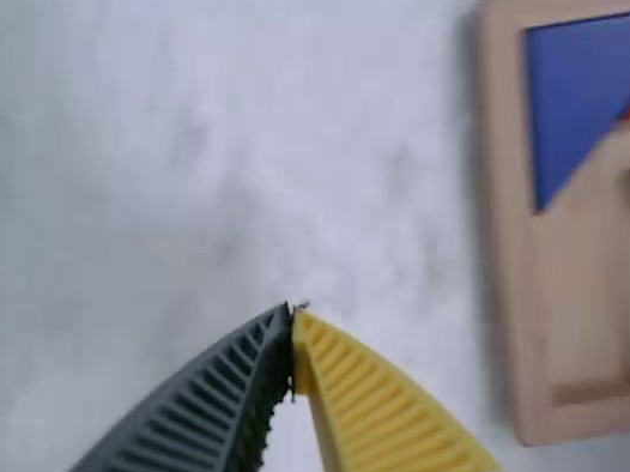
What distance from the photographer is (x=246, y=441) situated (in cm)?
9.2

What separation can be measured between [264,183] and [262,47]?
34mm

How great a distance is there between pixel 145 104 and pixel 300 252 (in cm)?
5.5

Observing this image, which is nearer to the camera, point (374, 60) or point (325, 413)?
point (325, 413)

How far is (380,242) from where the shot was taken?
0.143 metres

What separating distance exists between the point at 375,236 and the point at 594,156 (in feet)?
0.191

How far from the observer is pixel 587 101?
0.132m

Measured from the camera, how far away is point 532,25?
13.0cm

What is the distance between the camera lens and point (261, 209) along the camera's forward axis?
0.467 feet

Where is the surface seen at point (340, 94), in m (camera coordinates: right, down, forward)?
(0.007, -0.036, 0.137)

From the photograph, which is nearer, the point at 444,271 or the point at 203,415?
the point at 203,415

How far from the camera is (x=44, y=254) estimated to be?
0.478 ft

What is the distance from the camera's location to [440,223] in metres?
0.142

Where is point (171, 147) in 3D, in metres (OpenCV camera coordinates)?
(-0.037, -0.023, 0.141)

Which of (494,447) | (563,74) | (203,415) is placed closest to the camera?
(203,415)

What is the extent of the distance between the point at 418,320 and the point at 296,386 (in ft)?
0.140

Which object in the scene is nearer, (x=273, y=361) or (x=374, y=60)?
(x=273, y=361)

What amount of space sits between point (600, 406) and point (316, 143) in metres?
0.100

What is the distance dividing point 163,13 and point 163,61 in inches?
0.46

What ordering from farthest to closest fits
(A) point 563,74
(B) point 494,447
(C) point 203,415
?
(B) point 494,447 > (A) point 563,74 > (C) point 203,415

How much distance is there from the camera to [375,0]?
133 mm

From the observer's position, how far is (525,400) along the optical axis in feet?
0.478

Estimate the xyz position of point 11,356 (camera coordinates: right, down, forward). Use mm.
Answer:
(-83, 33, 150)
